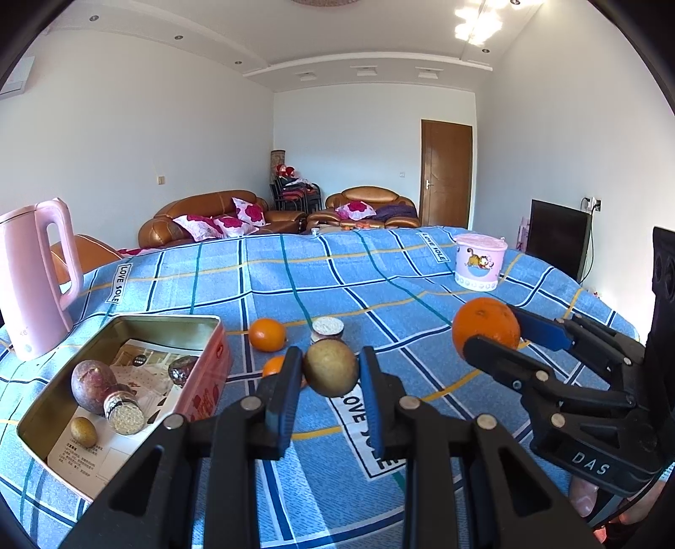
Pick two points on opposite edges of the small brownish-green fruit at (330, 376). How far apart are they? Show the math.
Real size ≈ 2.7 cm
Opposite edges: (330, 338), (330, 398)
Size in the image = 398 − 338 = 60 px
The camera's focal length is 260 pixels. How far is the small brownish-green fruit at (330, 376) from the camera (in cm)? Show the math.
Depth = focal length × real size ÷ size in the image = 260 × 2.7 ÷ 60 = 11.7 cm
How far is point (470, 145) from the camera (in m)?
3.361
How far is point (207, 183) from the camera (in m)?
2.822
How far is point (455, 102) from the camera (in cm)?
310.1
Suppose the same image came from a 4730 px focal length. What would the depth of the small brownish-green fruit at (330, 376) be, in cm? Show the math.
Depth = focal length × real size ÷ size in the image = 4730 × 2.7 ÷ 60 = 212.8 cm
